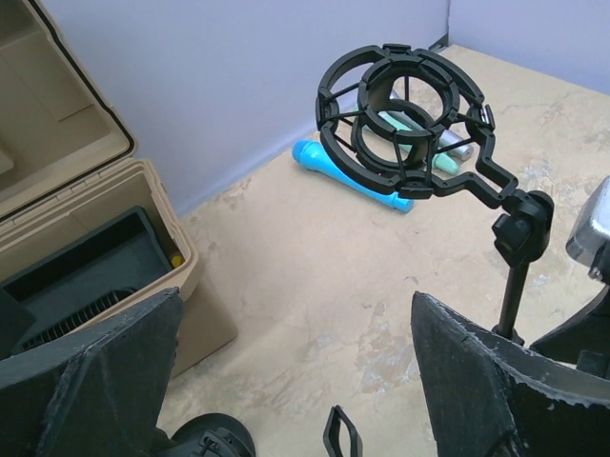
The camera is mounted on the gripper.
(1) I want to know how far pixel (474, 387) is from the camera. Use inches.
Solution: 3.5
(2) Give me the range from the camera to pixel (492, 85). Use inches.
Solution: 29.3
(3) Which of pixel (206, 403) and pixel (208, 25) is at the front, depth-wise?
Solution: pixel (206, 403)
